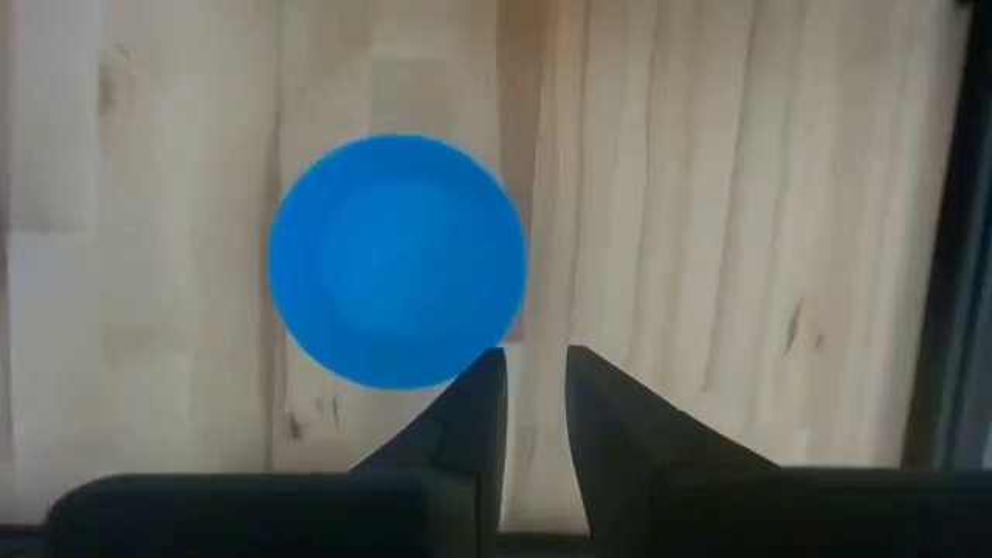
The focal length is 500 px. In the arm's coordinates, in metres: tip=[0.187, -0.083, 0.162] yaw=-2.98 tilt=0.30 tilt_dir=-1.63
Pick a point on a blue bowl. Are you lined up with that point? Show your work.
Blue bowl: at (397, 253)
Where the gripper would land: (490, 293)
Gap right in the image ≈ -0.052 m
Gap up in the image ≈ 0.023 m
Image right, in the arm's axes = (cos(yaw), sin(yaw)) = (cos(-2.98), sin(-2.98)) = (-0.987, -0.161)
Image up, in the arm's axes = (-sin(yaw), cos(yaw)) = (0.161, -0.987)
Move = gap right × image right + gap up × image up = -0.052 × (-0.987, -0.161) + 0.023 × (0.161, -0.987) = (0.055, -0.014) m
Target = tip + move = (0.187, -0.083) + (0.055, -0.014) = (0.242, -0.097) m
Length of the move = √(0.055² + (-0.014)²) = 0.057 m
Lined up (within 0.02 m)? 0.057 ≥ 0.02, so no
